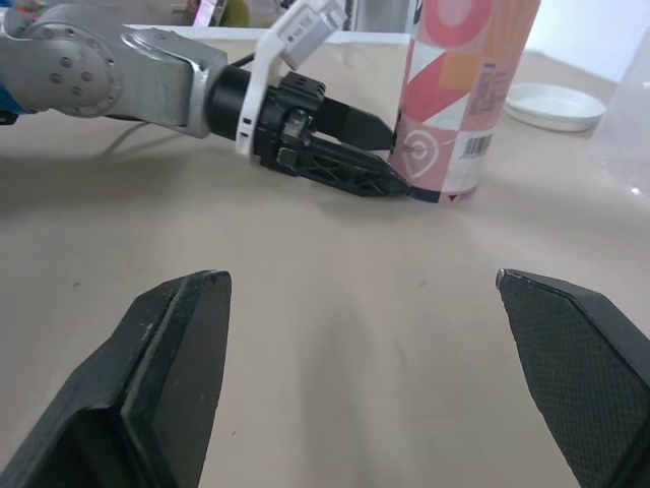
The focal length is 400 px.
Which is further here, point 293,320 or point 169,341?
point 293,320

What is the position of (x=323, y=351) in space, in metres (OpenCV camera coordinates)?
(-0.001, 0.043, 0.161)

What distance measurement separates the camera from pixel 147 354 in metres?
0.060

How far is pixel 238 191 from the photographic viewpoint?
252 mm

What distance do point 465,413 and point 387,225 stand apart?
12.1 cm

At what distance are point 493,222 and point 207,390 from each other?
0.221m

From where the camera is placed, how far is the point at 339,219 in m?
0.239

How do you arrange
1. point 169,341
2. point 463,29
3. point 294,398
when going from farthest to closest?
point 463,29 → point 294,398 → point 169,341

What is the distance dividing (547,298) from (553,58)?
0.745m

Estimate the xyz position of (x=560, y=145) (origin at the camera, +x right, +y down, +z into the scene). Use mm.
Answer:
(216, -91, 361)

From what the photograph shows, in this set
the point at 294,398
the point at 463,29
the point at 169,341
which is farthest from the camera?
the point at 463,29

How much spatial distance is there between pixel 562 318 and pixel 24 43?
27.7 cm

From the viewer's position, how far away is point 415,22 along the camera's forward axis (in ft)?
0.732

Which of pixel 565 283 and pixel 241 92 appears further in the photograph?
pixel 241 92

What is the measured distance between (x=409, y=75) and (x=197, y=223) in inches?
5.92

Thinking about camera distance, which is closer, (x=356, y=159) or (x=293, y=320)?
(x=293, y=320)

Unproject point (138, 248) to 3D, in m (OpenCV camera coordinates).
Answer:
(-0.096, 0.002, 0.203)

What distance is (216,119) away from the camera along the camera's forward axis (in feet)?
0.834

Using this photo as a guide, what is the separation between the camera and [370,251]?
21.7 cm

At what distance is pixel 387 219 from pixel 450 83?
0.084 m

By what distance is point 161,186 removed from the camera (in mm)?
247

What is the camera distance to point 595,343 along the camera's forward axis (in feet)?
0.219

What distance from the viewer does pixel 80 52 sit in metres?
0.218
